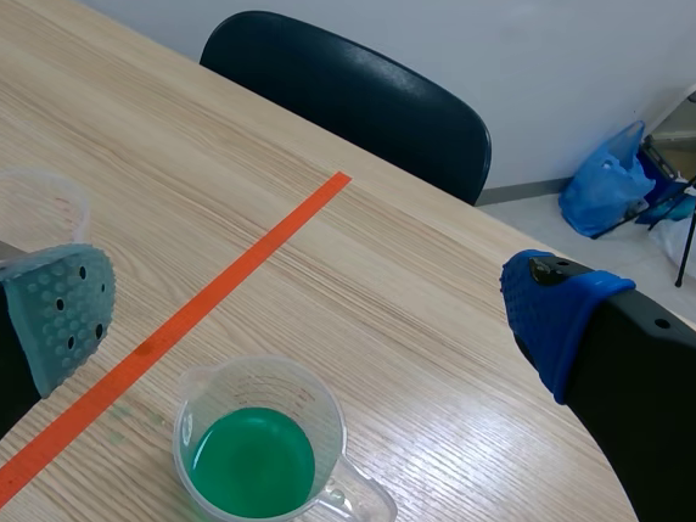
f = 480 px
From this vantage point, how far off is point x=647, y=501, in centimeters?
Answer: ~7.4 centimeters.
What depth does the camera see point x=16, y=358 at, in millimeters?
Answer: ~84 millimeters.
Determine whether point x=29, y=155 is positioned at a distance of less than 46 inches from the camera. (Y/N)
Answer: Y.
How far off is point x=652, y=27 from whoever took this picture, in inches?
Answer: ~53.5 inches.
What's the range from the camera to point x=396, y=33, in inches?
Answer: ~42.0 inches.
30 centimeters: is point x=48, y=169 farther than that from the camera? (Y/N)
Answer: Y.
